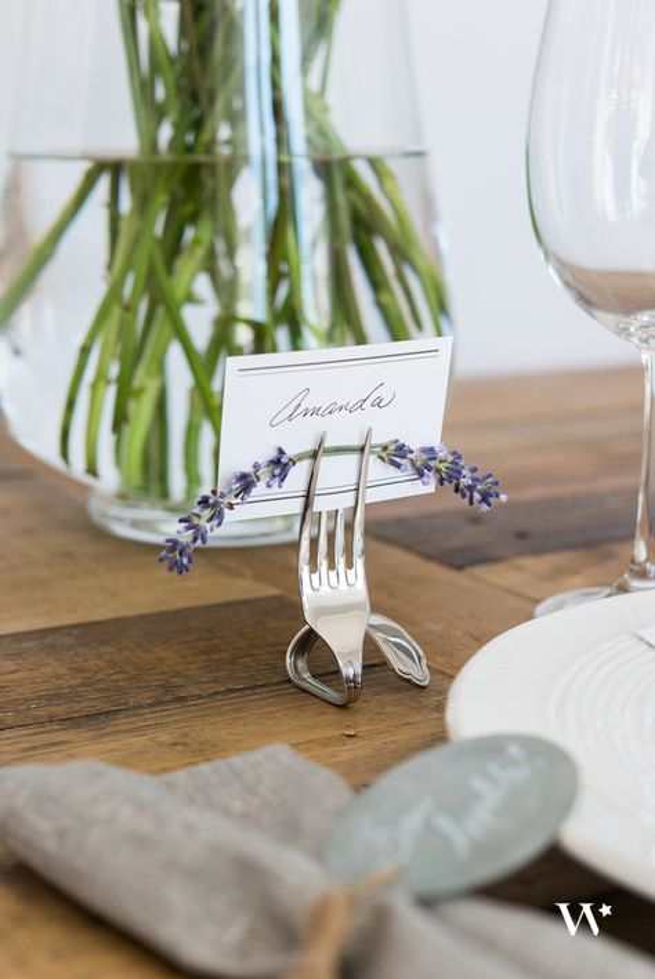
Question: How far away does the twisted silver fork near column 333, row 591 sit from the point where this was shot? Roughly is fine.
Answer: Approximately 77 centimetres

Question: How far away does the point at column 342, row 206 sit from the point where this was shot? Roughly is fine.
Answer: Approximately 92 centimetres

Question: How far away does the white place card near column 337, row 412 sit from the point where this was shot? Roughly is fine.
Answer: Approximately 76 centimetres

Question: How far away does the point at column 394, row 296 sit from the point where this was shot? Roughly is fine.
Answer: Approximately 94 centimetres

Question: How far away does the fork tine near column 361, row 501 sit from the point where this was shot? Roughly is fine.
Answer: Approximately 77 centimetres

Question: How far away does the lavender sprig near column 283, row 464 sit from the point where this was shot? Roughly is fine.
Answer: Approximately 75 centimetres

